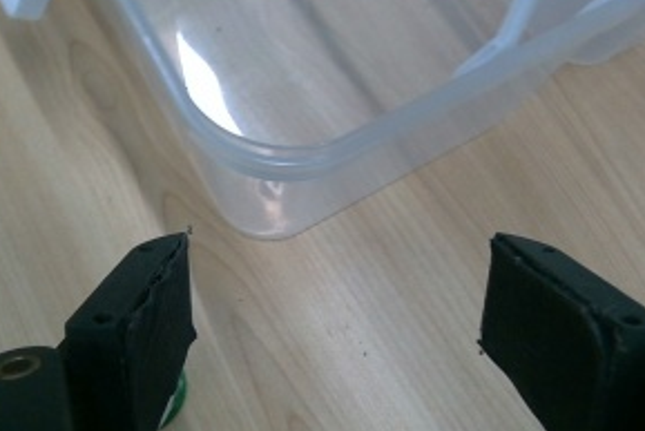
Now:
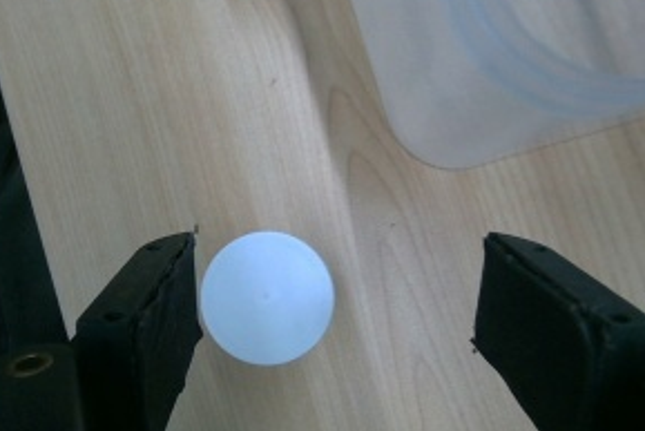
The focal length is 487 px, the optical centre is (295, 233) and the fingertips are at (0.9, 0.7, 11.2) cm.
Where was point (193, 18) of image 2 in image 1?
[28, 161]
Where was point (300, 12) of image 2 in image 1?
[123, 137]
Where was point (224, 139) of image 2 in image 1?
[72, 259]
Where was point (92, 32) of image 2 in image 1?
out of view
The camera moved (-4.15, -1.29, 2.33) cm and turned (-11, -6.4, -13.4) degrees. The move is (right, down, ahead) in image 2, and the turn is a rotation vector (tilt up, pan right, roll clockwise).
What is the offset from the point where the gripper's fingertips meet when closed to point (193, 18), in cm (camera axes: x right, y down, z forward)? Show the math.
Match in image 1: (28, 161)
Lens distortion: small
Without the rotation = (28, 161) rotated by (11, 6.4, 13.4) degrees = (116, 13)
Disparity in x = 116 − 193 = -77 px
Pixels from centre = 116 − 295 = -179 px
Depth = (focal length × move right − pixels from centre × move ahead) / disparity = (487 × (-4.15) − (-179) × 2.33) / (-77) = (-2021.05 − (-417.07)) / (-77) = -1603.98 / (-77) = 20.8 cm
Right of the camera = (x − centre x) × depth / focal length = (193 − 295) × 20.8 / 487 = -4.4 cm
Down from the camera = (y − centre y) × depth / focal length = (18 − 233) × 20.8 / 487 = -9.2 cm
From the fingertips = (right, down, depth) − fingertips = (-4.4, -9.2, 20.8) − (0.9, 0.7, 11.2) = (-5.3, -9.9, 9.6) cm
Between the fingers? no
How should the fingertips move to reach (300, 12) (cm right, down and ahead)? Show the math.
Match in image 1: (123, 137)
Lens distortion: small
Without the rotation = (123, 137) rotated by (11, 6.4, 13.4) degrees = (211, 7)
Disparity in x = 211 − 300 = -89 px
Pixels from centre = 211 − 295 = -84 px
Depth = (focal length × move right − pixels from centre × move ahead) / disparity = (487 × (-4.15) − (-84) × 2.33) / (-89) = (-2021.05 − (-195.72)) / (-89) = -1825.33 / (-89) = 20.5 cm
Right of the camera = (x − centre x) × depth / focal length = (300 − 295) × 20.5 / 487 = 0.2 cm
Down from the camera = (y − centre y) × depth / focal length = (12 − 233) × 20.5 / 487 = -9.3 cm
From the fingertips = (right, down, depth) − fingertips = (0.2, -9.3, 20.5) − (0.9, 0.7, 11.2) = (-0.7, -10.0, 9.3) cm
Between the fingers? no
